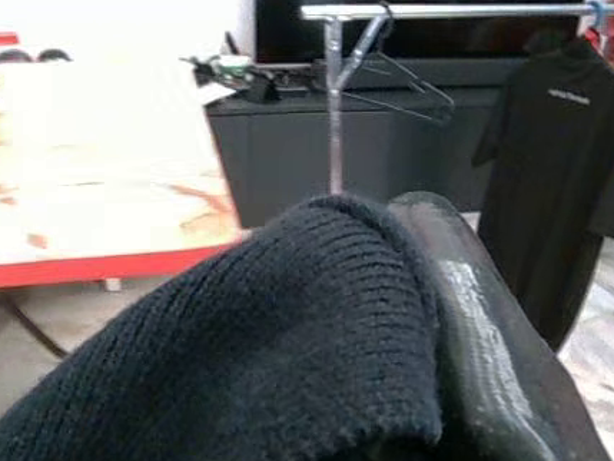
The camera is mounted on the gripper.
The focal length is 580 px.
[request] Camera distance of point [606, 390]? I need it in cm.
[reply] 124.7 cm.
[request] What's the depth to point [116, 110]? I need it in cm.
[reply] 67.4 cm.
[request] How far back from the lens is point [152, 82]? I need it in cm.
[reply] 79.6 cm.
